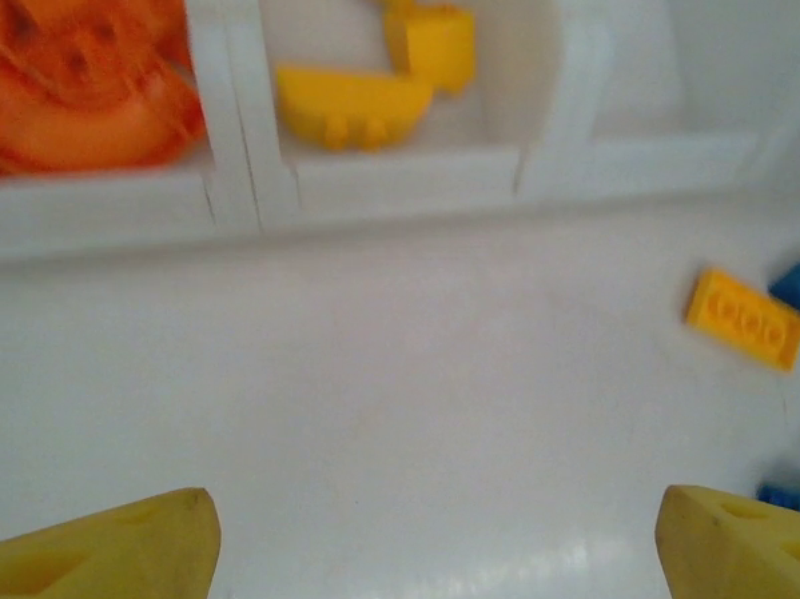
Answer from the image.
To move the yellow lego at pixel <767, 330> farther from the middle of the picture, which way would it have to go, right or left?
Right.
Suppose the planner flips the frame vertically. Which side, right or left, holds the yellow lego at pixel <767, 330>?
Right.
